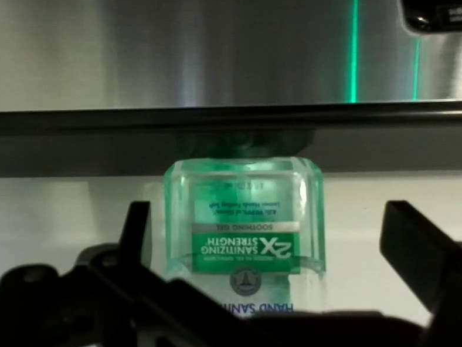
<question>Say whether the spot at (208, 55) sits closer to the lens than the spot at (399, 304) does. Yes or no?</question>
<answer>yes</answer>
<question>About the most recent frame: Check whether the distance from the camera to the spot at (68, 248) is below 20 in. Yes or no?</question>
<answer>yes</answer>
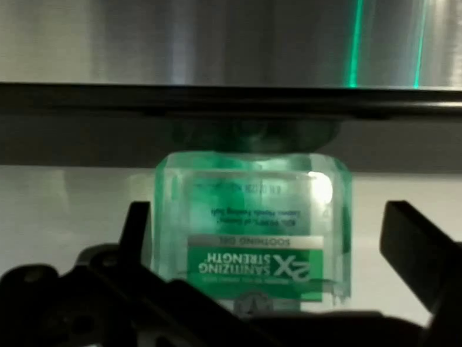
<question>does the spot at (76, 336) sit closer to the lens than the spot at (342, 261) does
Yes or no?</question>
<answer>yes</answer>
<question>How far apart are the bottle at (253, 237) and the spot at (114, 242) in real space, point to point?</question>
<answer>Looks like 4.4 in.</answer>
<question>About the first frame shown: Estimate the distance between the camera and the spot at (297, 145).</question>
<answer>I'd estimate 7.8 in.</answer>
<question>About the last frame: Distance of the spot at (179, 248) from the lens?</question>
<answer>About 5.8 in.</answer>
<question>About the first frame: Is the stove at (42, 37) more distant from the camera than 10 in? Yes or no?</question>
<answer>no</answer>
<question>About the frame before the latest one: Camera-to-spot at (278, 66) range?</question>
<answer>It's roughly 7.3 in from the lens.</answer>
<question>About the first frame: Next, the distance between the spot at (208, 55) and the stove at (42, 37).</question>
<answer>They're about 3.0 in apart.</answer>
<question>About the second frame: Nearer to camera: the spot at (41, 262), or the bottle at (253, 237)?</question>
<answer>That's the bottle at (253, 237).</answer>
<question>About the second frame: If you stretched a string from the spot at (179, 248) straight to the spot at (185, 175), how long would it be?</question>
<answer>That's roughly 1.0 in.</answer>
